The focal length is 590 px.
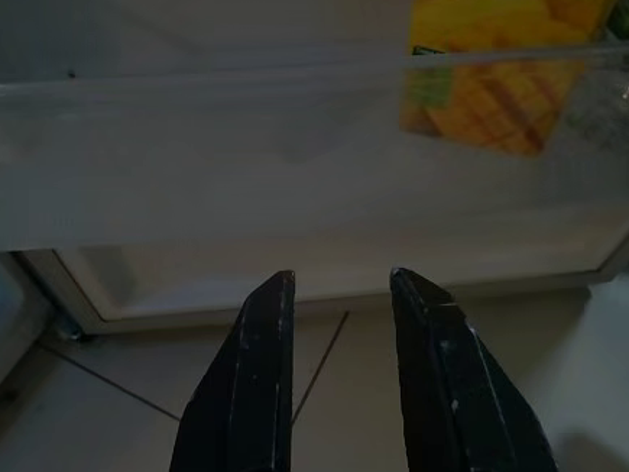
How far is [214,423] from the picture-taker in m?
0.07

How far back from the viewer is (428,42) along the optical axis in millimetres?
245

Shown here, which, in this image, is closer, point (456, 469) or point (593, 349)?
point (456, 469)

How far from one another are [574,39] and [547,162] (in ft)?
0.27

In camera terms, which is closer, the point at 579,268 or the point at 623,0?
the point at 623,0

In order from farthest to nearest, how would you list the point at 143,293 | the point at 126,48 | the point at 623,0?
the point at 143,293 > the point at 126,48 > the point at 623,0

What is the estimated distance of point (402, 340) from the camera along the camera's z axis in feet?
0.33

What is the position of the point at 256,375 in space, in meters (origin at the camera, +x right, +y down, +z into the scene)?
(-0.008, 0.019, 0.078)

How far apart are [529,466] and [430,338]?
0.02 m

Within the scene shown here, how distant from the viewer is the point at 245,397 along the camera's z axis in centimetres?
7.5

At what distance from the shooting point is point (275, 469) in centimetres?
6.9

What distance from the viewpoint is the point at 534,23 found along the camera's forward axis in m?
0.23

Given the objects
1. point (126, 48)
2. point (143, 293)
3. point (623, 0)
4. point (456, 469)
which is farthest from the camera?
point (143, 293)

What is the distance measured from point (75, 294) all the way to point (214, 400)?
463 millimetres

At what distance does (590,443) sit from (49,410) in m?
0.52

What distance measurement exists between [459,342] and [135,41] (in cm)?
27.4

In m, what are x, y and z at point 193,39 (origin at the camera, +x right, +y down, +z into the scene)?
(-0.064, -0.103, 0.307)

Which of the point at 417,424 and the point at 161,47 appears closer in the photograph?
the point at 417,424

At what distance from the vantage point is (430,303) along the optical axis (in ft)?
0.30

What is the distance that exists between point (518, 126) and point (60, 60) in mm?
235

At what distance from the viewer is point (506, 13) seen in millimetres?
226

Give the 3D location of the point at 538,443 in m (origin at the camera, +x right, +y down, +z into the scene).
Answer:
(0.027, 0.025, 0.071)

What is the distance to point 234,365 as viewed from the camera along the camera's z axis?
0.08m
